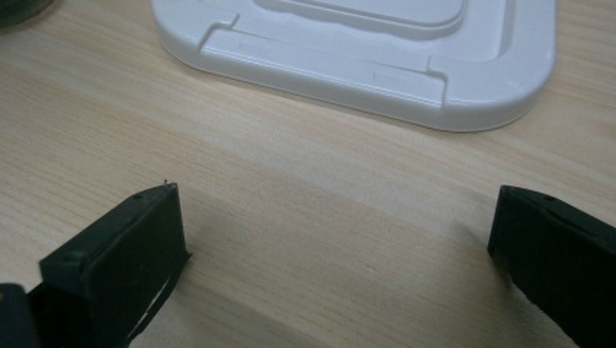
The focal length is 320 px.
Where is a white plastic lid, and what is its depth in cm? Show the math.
Location: (439, 64)
Endpoints: (192, 65), (552, 65)
Size in pixels = 552 - 192 = 360 px
Physical size ~ 13.7 cm
Distance from the camera = focal length * physical size / size in pixels = 320 * 13.7 / 360 = 12.2 cm
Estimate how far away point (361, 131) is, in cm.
11.7
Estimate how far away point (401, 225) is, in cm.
10.0
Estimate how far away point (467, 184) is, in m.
0.11
